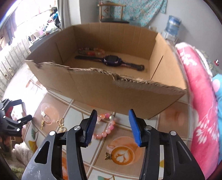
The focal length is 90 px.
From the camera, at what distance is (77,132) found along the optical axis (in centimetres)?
6.8

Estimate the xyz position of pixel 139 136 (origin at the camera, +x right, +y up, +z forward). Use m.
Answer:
(0.023, -0.042, 0.068)

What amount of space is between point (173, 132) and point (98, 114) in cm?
13.8

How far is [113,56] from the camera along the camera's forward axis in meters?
0.24

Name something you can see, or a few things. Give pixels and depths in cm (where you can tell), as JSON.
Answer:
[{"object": "cardboard box", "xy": [125, 94], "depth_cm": 10.0}, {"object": "pink bead bracelet", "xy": [106, 128]}, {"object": "pink blanket", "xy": [201, 104]}, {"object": "small butterfly charm", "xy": [108, 155], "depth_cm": 12.1}, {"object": "dark watch", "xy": [112, 61], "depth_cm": 23.2}]

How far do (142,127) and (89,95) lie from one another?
94 mm

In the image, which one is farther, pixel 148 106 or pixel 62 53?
pixel 62 53

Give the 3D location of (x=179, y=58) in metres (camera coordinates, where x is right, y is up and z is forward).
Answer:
(0.314, 0.153, 0.296)

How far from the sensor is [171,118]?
6.16 inches

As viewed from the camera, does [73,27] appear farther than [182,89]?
Yes

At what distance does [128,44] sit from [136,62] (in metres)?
0.07

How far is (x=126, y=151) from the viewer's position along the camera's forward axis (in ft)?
0.41

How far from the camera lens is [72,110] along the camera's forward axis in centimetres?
16.7

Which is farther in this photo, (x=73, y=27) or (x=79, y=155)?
(x=73, y=27)

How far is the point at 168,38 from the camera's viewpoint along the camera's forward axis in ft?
3.48

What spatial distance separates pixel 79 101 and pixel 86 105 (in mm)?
18

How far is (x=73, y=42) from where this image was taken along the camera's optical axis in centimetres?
26.1

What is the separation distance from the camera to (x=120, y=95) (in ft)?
0.34
